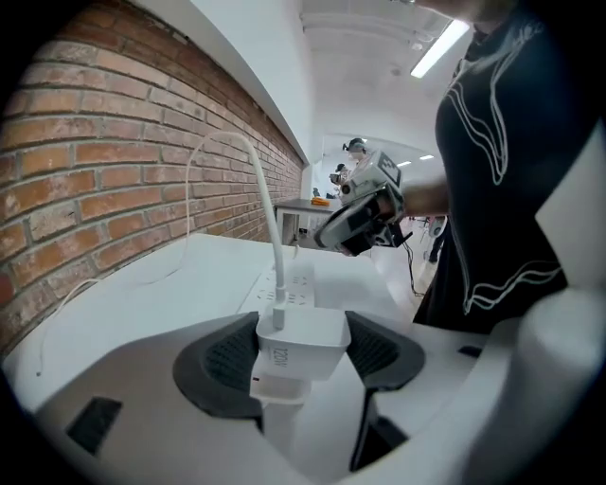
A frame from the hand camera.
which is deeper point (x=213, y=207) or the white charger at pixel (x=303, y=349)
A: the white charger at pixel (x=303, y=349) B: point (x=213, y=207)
B: point (x=213, y=207)
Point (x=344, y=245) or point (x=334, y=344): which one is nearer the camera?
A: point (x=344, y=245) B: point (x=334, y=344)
B: point (x=334, y=344)
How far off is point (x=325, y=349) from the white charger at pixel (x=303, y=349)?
0.012 m
